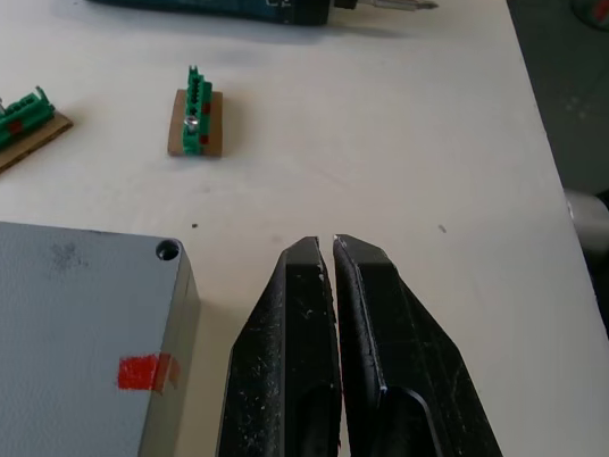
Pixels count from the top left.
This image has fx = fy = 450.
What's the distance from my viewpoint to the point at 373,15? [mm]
297 mm
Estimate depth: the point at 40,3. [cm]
27.5 cm
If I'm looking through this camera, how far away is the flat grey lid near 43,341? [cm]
12.7 cm
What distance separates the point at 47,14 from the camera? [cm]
27.1 cm
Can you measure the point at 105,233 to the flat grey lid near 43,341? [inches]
1.5 in
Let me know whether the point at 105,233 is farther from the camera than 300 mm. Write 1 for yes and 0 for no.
0
